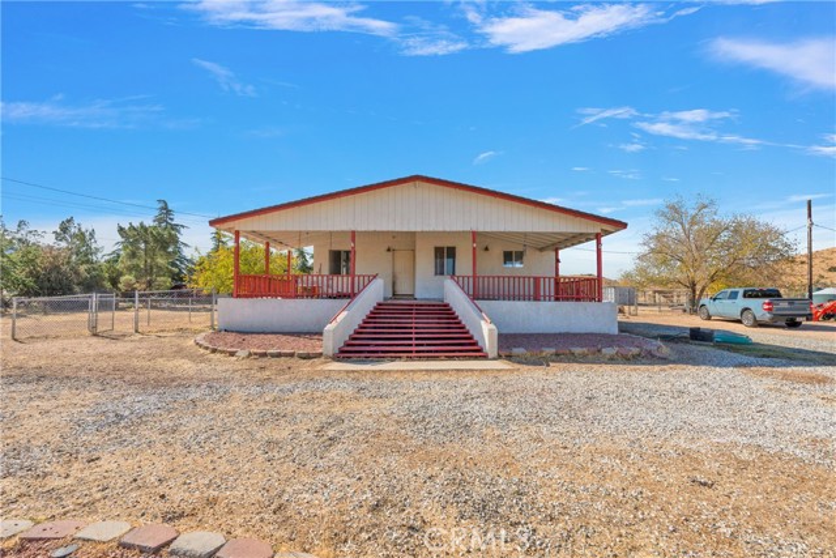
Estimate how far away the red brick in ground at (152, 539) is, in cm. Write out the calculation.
Opposite edges: (121, 537), (176, 537)
Actual size ≈ 35.7 cm
Size in pixels = 176 − 121 = 55 px
Focal length ≈ 420 px
Depth = focal length × actual size / size in pixels = 420 × 35.7 / 55 = 272.6 cm
